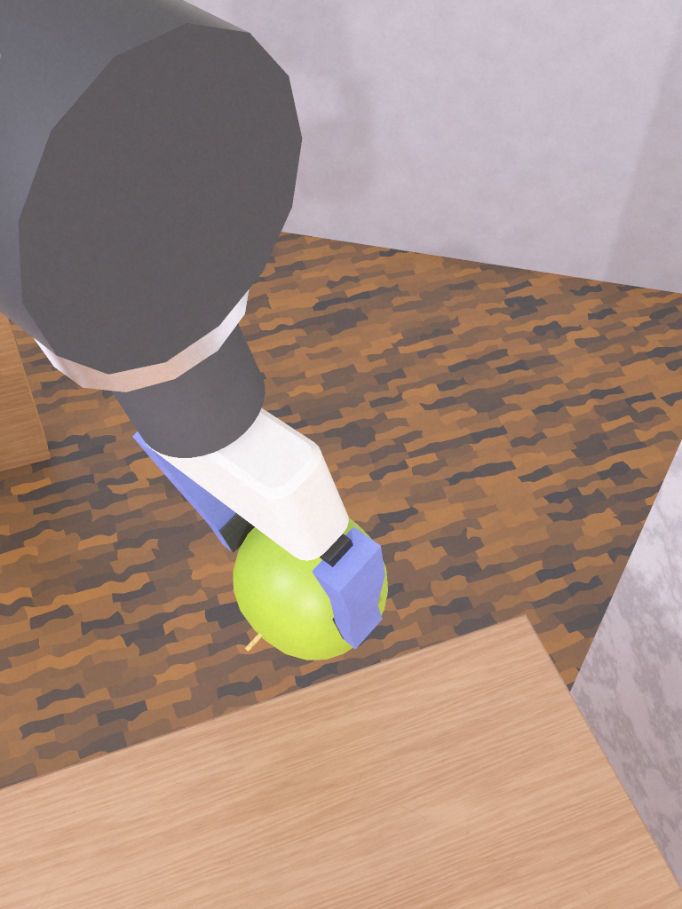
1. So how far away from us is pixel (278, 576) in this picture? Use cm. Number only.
46.1
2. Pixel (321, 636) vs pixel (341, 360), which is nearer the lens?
pixel (321, 636)
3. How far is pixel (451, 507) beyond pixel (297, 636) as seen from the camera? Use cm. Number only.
135.5
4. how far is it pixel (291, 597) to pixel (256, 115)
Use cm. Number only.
25.6
